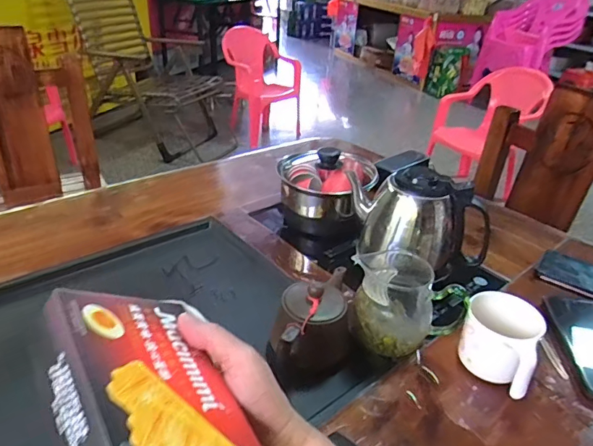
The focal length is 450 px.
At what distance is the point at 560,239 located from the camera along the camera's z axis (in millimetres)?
768

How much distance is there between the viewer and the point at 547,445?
425mm

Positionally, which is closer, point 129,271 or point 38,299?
point 38,299

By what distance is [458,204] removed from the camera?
584 mm

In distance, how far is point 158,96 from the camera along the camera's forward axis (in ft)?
8.915

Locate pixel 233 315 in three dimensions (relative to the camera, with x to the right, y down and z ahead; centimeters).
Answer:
(-8.0, 11.8, 57.7)

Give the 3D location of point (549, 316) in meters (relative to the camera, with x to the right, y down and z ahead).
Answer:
(0.329, 0.121, 0.587)

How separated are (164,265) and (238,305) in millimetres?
140

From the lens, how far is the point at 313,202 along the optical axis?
71.9 centimetres

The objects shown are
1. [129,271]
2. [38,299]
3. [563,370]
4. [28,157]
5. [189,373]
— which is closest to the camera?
[189,373]

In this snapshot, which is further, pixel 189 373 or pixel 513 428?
pixel 513 428

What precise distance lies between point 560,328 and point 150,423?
529mm

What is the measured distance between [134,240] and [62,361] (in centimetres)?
45.4

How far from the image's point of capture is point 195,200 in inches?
31.09

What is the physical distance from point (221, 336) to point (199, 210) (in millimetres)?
470

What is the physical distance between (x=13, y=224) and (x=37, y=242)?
79 mm

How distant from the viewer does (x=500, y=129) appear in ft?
4.170

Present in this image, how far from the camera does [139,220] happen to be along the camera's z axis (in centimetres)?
72.5

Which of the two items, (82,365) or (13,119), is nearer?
(82,365)

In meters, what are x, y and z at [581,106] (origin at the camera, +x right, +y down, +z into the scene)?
(0.667, -0.272, 1.058)

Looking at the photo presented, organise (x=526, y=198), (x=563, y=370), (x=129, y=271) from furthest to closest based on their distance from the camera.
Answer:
(x=526, y=198)
(x=129, y=271)
(x=563, y=370)

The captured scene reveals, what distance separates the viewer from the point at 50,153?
144.8 centimetres

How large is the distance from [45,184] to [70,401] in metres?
1.420
